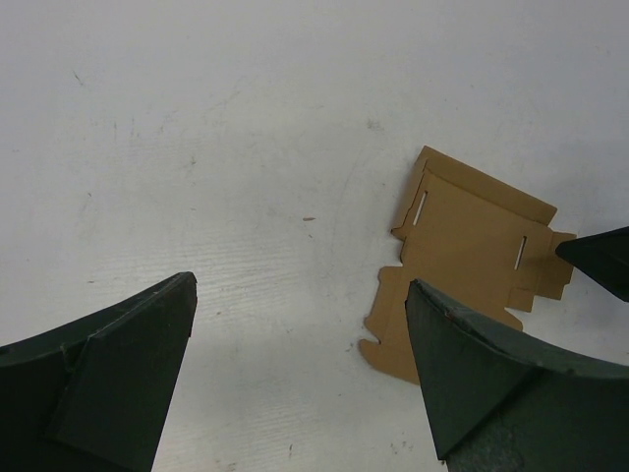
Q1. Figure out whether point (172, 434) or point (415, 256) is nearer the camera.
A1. point (172, 434)

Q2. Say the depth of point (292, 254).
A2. 372 mm

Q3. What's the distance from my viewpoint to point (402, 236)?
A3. 398 mm

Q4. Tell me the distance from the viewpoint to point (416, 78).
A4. 441 mm

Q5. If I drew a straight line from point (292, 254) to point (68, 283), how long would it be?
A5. 196 mm

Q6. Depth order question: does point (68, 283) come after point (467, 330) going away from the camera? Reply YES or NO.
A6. YES

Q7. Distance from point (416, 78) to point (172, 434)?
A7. 438 mm

